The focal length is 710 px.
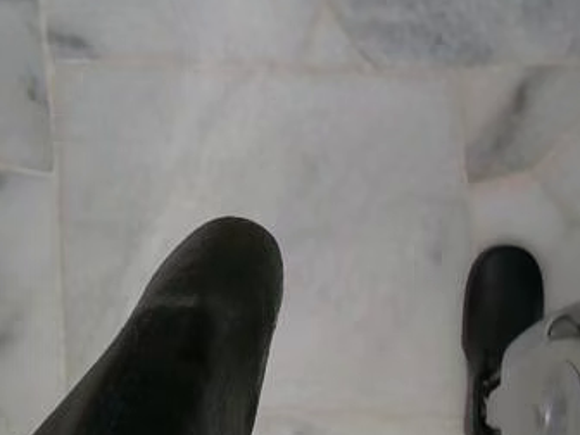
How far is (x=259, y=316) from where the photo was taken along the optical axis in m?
0.093

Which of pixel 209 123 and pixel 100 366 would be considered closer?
pixel 100 366

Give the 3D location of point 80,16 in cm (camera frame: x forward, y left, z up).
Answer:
(68.4, 18.9, 18.4)

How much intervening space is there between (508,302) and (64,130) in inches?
17.20

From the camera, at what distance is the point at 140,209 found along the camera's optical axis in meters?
0.683

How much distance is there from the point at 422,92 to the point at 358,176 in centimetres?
9.5

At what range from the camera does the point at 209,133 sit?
66.4 centimetres

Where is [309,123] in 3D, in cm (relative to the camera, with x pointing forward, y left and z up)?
(64.4, -1.9, 8.5)

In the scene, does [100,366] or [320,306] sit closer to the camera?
[100,366]

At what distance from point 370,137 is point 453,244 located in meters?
0.122

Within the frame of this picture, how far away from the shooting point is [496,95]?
609mm

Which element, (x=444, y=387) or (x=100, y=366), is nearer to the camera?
(x=100, y=366)

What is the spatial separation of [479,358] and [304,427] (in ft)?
0.592

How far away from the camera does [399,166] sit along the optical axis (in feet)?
2.067

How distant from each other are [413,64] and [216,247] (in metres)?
0.556

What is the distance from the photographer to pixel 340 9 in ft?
2.072

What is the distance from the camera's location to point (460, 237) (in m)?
0.623

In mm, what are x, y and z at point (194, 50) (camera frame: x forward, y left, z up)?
(662, 84, 151)

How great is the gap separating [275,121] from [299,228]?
99mm

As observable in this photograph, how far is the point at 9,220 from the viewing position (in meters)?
0.712

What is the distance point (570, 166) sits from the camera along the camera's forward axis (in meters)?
0.600
